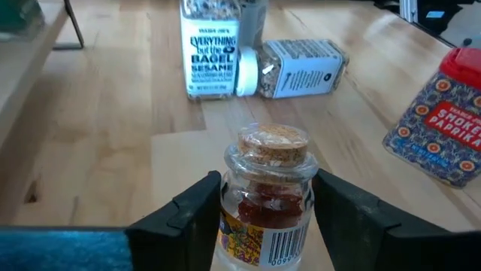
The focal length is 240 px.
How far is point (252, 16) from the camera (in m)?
0.216
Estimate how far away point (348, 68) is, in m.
0.302
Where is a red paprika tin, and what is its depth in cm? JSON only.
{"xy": [433, 138], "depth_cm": 18.1}
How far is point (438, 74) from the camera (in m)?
0.162
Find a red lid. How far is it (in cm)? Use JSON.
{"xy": [460, 66], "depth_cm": 15.3}
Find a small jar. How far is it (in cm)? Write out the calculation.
Position in the image: (294, 68)
Edge pixels: (291, 40), (292, 97)
Apparent size = sqrt((292 - 291)^2 + (97 - 40)^2) = 57 px
True size: about 5.4 cm
Depth = focal length * true size / apparent size = 240 * 5.4 / 57 = 22.7 cm
